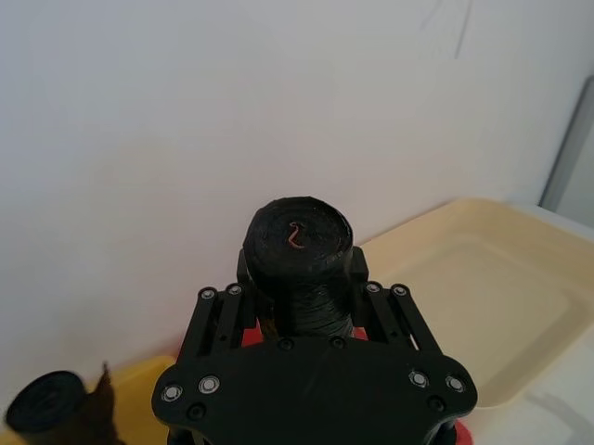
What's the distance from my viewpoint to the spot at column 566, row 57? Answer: 57.4 centimetres
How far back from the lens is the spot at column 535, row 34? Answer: 50.4 centimetres
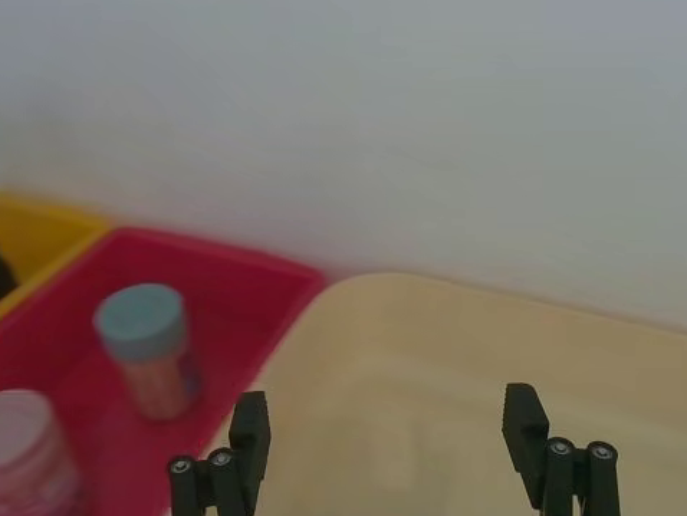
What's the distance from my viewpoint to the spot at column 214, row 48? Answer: 36.2 centimetres
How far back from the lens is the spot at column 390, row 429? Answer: 36.8 centimetres
